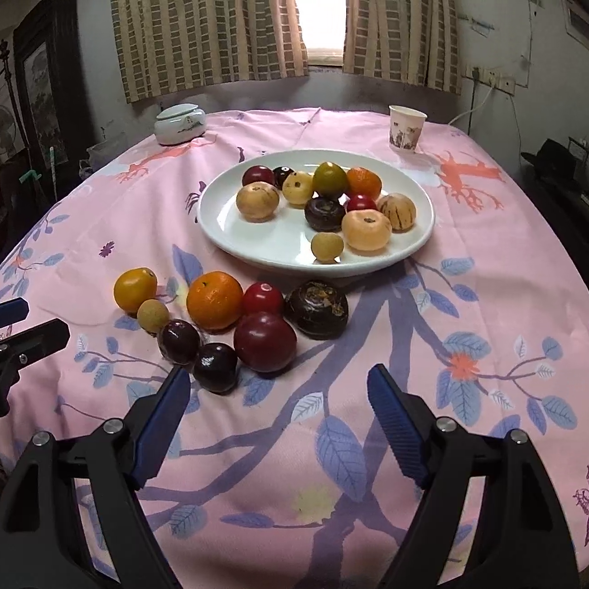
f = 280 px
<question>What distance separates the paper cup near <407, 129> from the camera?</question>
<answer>It's about 15.6in away.</answer>
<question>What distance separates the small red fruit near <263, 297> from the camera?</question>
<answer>It's about 7.8in away.</answer>
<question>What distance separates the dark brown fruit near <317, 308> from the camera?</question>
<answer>It's about 7.5in away.</answer>
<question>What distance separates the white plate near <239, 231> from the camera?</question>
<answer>It's about 11.1in away.</answer>
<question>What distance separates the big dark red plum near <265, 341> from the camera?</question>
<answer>It's about 6.5in away.</answer>
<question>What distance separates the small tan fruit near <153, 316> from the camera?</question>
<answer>It's about 7.9in away.</answer>
